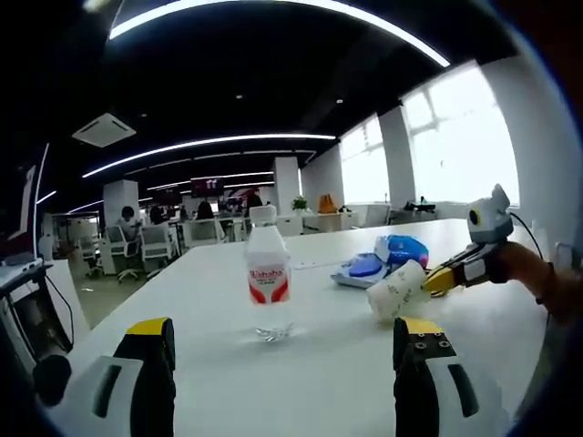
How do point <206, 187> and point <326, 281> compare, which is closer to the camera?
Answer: point <326, 281>
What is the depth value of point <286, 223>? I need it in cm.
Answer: around 345.0 cm
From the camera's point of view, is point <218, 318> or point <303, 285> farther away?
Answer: point <303, 285>
